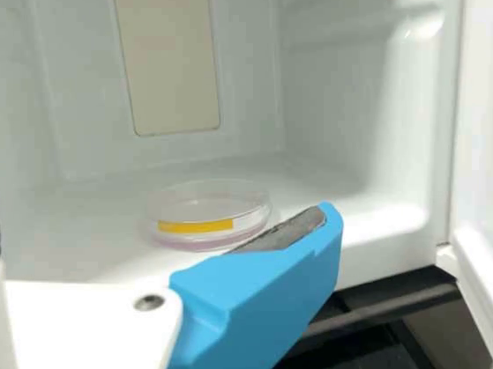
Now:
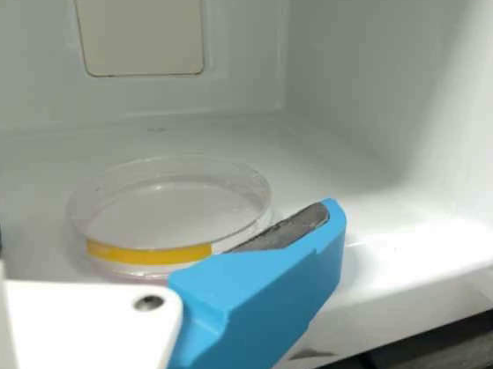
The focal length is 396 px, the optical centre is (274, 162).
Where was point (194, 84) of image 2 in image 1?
[214, 135]
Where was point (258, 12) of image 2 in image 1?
[259, 79]
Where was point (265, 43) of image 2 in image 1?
[267, 101]
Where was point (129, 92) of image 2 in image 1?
[166, 145]
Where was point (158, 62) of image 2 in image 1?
[187, 122]
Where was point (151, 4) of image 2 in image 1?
[180, 81]
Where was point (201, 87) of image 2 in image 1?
[220, 138]
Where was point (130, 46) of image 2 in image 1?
[167, 112]
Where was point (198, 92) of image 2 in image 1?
[218, 141]
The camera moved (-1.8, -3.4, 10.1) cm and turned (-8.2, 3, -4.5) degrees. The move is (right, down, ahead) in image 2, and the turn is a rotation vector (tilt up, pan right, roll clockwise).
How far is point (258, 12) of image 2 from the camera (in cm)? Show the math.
Same point in image 1: (259, 79)
Lens distortion: small
Without the rotation = (259, 79) rotated by (8.2, -3, 4.5) degrees = (246, 15)
Shift in x = 246 − 258 = -12 px
Pixels from centre = 246 − 274 = -28 px
Depth = (focal length × move right − pixels from centre × move ahead) / shift = (396 × (-1.8) − (-28) × 10.1) / (-12) = (-712.8 − (-282.8)) / (-12) = -430 / (-12) = 35.8 cm
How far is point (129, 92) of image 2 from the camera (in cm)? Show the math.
Same point in image 1: (166, 145)
Lens distortion: small
Without the rotation = (166, 145) rotated by (8.2, -3, 4.5) degrees = (145, 77)
Shift in x = 145 − 129 = 16 px
Pixels from centre = 145 − 274 = -129 px
Depth = (focal length × move right − pixels from centre × move ahead) / shift = (396 × (-1.8) − (-129) × 10.1) / 16 = (-712.8 − (-1302.9)) / 16 = 590.1 / 16 = 36.9 cm
